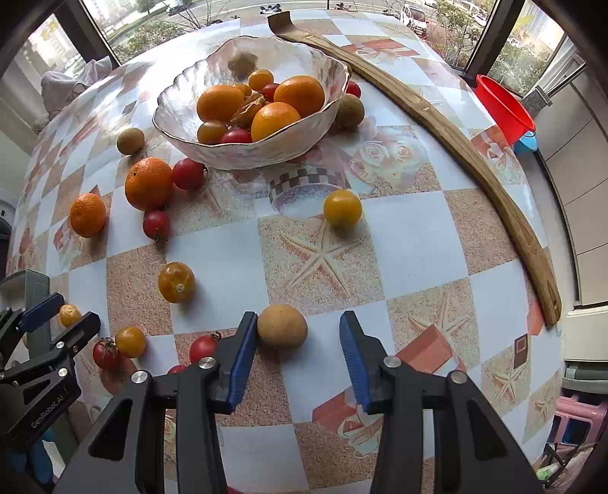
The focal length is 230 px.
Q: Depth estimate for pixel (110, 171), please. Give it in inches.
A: 6.3 in.
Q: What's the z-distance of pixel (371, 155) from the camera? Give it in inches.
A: About 5.9 in.
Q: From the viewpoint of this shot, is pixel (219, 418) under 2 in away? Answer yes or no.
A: No
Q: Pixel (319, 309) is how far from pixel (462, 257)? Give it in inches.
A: About 4.1 in, straight-line.
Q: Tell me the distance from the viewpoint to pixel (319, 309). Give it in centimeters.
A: Around 12.9 cm.
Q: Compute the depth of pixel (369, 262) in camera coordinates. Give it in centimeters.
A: Roughly 13.3 cm.
